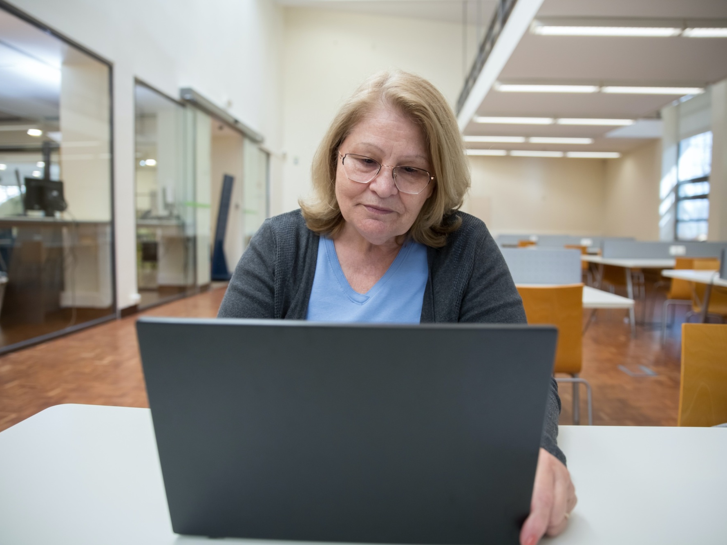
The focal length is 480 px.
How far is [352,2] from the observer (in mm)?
11953

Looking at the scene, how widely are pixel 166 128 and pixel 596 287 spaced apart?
639 centimetres

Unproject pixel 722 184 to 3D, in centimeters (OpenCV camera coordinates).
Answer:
(625, -153, 828)

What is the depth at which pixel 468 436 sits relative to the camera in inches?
16.1

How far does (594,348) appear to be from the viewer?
4.10m

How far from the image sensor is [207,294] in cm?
718

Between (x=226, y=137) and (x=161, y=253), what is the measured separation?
4.02 metres

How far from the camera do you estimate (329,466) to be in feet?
1.41

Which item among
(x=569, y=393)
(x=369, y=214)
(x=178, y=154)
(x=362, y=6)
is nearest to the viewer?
(x=369, y=214)

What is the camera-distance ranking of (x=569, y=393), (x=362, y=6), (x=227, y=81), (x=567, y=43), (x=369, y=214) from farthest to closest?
(x=362, y=6)
(x=227, y=81)
(x=567, y=43)
(x=569, y=393)
(x=369, y=214)

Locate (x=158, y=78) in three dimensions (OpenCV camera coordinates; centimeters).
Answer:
(-237, -225, 565)

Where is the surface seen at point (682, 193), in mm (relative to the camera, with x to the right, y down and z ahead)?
(6750, -1672, 10069)

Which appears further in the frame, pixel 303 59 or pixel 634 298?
pixel 303 59

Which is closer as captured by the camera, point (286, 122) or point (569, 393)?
point (569, 393)

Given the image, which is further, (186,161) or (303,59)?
(303,59)

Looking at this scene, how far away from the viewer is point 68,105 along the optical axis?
14.0 feet

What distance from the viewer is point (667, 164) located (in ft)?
34.2

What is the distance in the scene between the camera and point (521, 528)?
459mm

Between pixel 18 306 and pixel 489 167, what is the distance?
12229mm

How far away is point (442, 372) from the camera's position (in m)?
0.39

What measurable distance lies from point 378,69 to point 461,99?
9.97 m

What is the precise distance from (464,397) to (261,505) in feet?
0.73

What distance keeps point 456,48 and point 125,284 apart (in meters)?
11.1
